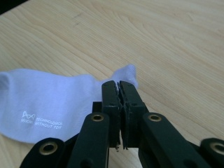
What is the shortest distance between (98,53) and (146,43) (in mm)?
70

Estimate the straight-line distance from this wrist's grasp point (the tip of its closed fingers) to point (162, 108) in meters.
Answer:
0.073

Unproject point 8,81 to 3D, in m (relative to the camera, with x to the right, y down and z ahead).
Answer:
(-0.116, -0.003, 0.164)

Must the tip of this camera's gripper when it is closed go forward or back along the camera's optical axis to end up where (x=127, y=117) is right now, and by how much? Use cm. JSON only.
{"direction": "back", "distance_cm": 3.5}

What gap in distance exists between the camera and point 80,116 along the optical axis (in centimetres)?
14.3

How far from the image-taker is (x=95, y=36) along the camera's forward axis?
23.7cm

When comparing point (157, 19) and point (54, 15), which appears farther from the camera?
point (54, 15)

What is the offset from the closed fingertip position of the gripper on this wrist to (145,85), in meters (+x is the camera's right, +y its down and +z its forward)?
(0.037, -0.004, 0.066)

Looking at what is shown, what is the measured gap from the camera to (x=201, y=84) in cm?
17.4

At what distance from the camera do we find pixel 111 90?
0.311 ft

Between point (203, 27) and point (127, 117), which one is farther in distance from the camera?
point (203, 27)

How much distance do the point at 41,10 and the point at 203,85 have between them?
315mm

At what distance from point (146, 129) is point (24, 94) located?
149 millimetres

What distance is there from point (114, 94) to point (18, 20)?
30.1cm

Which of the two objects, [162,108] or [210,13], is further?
[210,13]

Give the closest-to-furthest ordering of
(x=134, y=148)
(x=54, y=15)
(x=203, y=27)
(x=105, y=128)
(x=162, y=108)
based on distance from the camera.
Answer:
(x=105, y=128) → (x=134, y=148) → (x=162, y=108) → (x=203, y=27) → (x=54, y=15)

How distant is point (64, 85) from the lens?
0.174m

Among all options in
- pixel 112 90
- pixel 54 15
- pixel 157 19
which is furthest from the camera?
pixel 54 15

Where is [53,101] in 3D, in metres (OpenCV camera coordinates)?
(-0.064, 0.019, 0.162)

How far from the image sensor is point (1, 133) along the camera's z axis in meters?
0.158

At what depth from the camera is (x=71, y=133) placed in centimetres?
13.5

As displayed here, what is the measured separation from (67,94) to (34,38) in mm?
149

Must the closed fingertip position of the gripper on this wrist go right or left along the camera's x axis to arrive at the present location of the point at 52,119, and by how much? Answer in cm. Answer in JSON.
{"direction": "left", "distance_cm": 6.3}

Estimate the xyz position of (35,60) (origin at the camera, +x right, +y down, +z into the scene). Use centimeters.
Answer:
(-11.4, -3.5, 21.9)

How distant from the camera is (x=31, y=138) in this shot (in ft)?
0.454

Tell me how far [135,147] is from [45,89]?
0.129 meters

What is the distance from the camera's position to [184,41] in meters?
0.214
